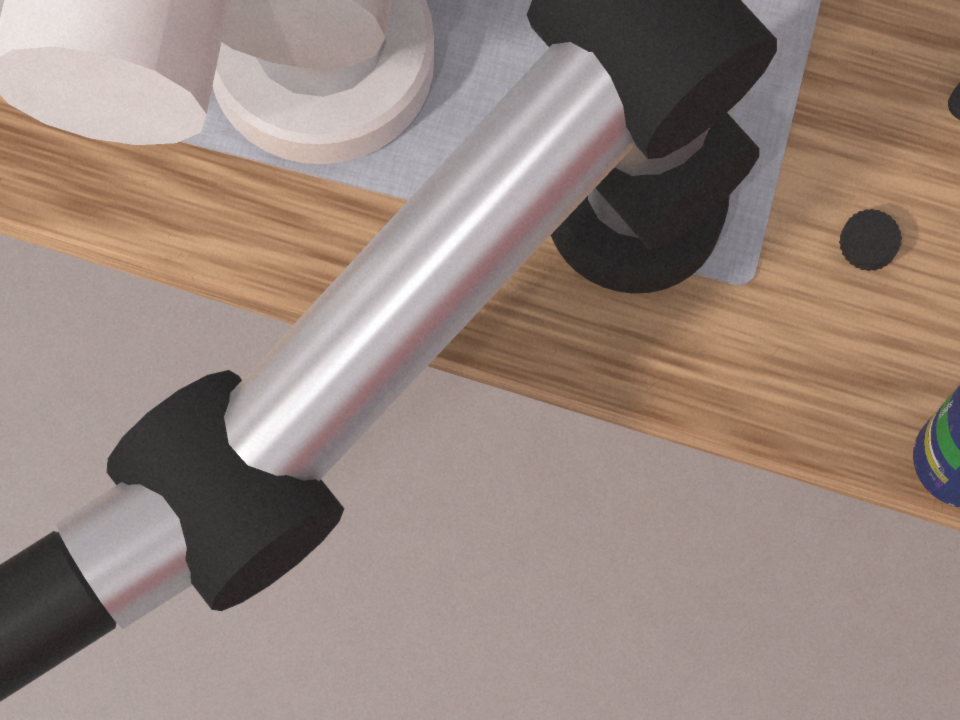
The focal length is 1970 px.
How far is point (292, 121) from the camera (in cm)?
104.6
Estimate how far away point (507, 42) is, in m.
1.10
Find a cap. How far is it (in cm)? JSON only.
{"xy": [870, 240], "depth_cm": 106.1}
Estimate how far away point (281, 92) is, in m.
1.05
